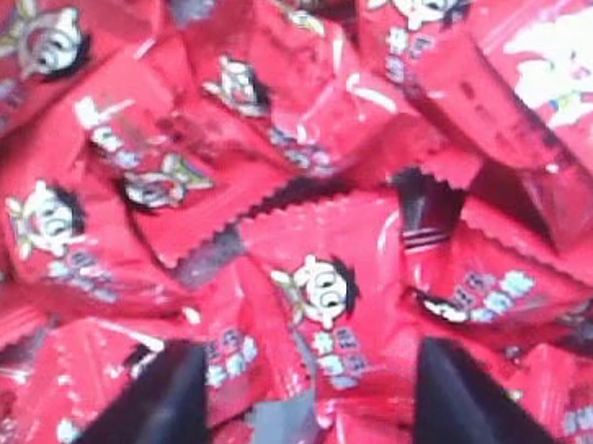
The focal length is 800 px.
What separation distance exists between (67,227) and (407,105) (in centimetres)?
5.9

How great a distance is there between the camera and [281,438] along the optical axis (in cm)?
16.7

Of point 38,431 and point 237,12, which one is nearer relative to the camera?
point 237,12

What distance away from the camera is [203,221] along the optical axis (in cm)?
14.7

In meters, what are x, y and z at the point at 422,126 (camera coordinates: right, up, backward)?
(0.019, 0.015, -0.123)

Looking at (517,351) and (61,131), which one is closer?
(61,131)

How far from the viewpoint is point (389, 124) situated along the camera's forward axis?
12.5 cm

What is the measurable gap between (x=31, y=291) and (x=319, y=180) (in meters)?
0.054

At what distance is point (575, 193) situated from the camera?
0.116m

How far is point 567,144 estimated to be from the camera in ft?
0.364

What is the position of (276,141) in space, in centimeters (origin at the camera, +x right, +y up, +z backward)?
(-0.3, 1.3, -13.1)

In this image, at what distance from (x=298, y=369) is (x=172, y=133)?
5.0 centimetres

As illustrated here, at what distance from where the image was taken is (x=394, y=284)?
14.1 cm

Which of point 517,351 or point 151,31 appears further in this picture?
point 517,351

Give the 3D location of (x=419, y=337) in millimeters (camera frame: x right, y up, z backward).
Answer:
(22, -21, -145)

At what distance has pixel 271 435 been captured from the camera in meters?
0.167

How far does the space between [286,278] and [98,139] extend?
0.041 meters

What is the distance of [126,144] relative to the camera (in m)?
0.131

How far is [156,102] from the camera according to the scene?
0.419ft

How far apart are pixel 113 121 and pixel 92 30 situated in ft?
0.048
